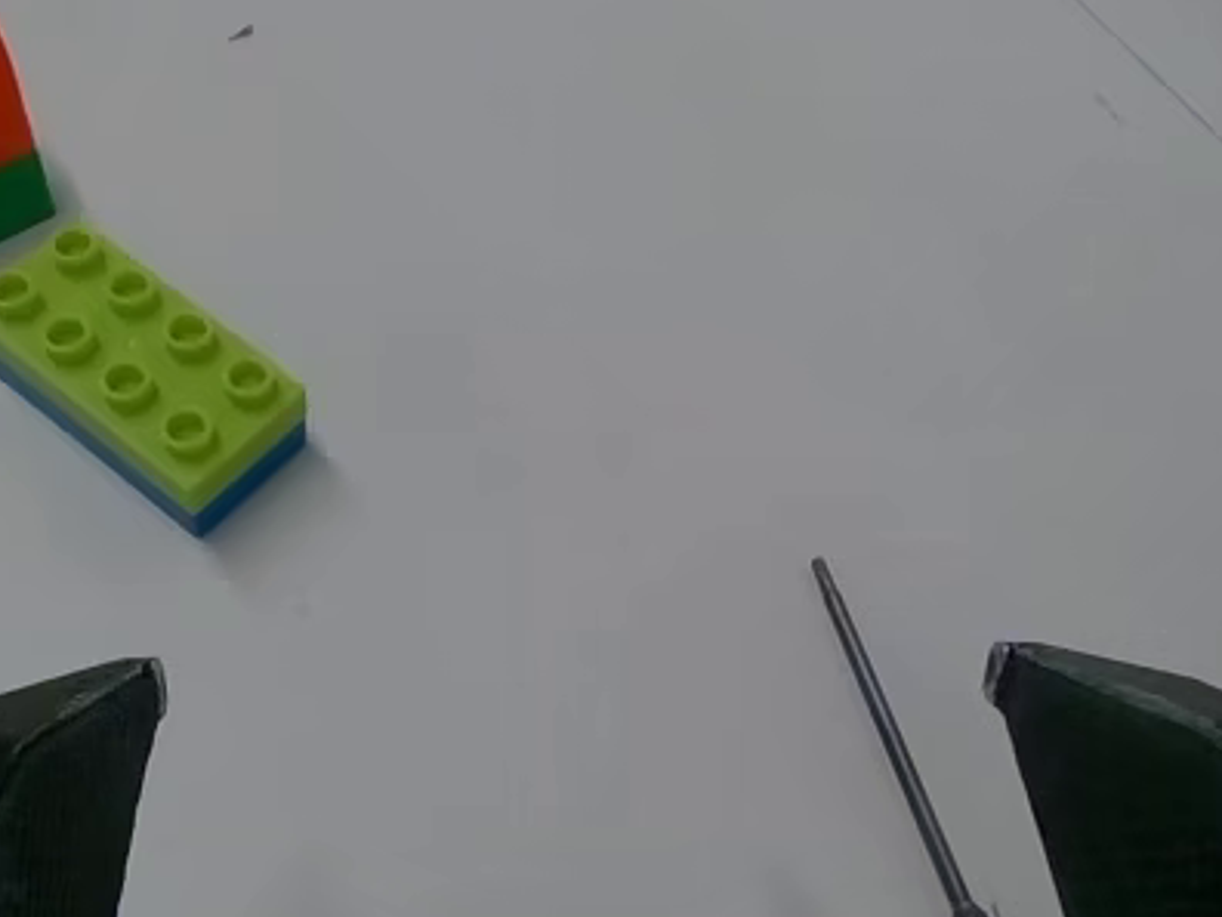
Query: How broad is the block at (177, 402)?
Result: The width across the block at (177, 402) works out to 3.4cm.
